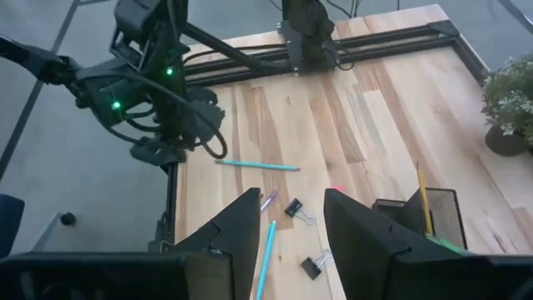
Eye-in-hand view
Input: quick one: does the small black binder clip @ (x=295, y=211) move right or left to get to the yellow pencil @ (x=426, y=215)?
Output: right
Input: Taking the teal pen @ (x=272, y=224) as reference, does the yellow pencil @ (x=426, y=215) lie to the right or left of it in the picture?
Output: right
